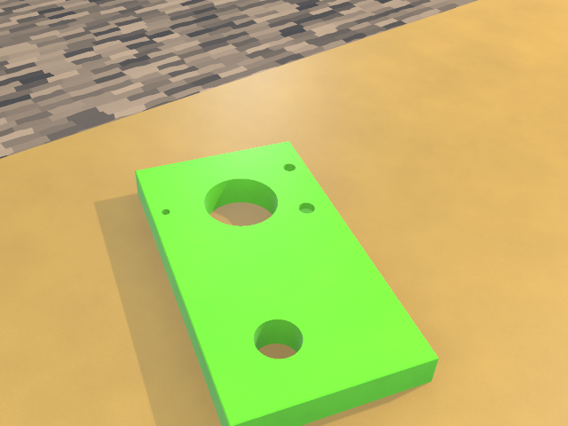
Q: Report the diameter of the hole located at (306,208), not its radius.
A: 9 mm.
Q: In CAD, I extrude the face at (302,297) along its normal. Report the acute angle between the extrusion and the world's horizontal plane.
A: 90 deg.
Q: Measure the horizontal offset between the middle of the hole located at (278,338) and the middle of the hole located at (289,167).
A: 125 mm.
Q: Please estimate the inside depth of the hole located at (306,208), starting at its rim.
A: 4 mm.
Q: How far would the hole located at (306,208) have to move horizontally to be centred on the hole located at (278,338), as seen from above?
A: 90 mm.
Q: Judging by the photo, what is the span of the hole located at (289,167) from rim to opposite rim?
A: 7 mm.
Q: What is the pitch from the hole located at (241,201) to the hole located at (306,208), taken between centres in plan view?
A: 36 mm.
